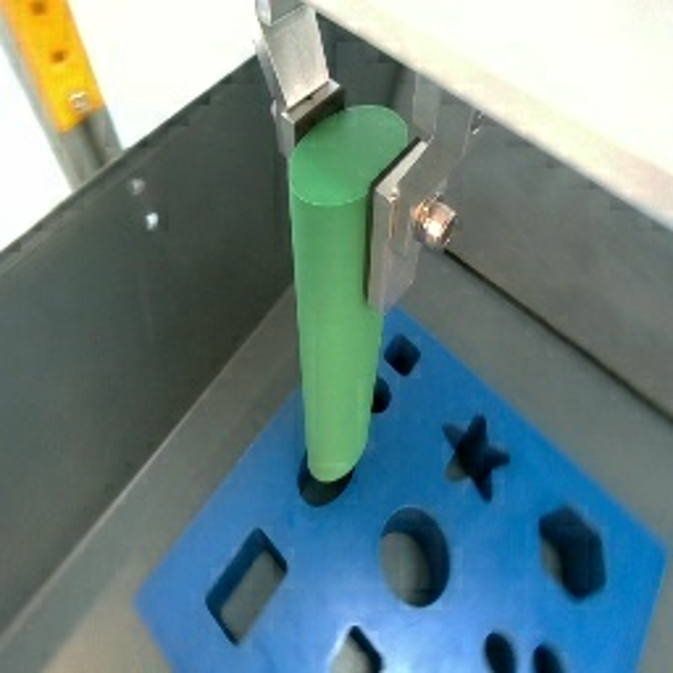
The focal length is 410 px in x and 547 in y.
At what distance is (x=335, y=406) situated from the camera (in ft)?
0.570

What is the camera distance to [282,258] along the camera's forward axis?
37.0 centimetres

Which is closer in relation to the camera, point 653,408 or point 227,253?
point 227,253

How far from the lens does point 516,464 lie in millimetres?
271

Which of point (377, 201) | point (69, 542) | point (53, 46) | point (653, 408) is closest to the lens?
point (377, 201)

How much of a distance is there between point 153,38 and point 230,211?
0.315 ft

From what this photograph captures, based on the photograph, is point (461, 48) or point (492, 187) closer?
point (461, 48)

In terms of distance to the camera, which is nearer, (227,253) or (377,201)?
(377,201)

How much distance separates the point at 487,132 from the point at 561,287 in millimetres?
125

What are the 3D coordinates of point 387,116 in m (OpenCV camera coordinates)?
(0.018, -0.051, 0.126)

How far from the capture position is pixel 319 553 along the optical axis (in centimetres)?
24.4

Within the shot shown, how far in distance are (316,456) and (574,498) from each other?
0.582 ft

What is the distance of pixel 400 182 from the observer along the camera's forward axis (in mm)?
105

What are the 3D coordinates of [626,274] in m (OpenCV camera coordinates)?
(0.250, -0.039, 0.340)

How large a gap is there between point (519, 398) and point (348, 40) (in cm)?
26.9

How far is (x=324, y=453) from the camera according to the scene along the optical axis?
0.201m

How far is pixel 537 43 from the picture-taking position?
68 millimetres

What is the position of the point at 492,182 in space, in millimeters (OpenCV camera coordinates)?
(152, -107, 378)

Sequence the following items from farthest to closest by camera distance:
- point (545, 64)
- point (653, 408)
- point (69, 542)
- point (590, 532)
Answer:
point (653, 408), point (69, 542), point (590, 532), point (545, 64)

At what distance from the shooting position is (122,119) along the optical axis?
269 millimetres

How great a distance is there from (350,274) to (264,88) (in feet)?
0.719

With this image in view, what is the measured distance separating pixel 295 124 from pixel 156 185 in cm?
17.1

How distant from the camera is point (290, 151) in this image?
12.6 centimetres
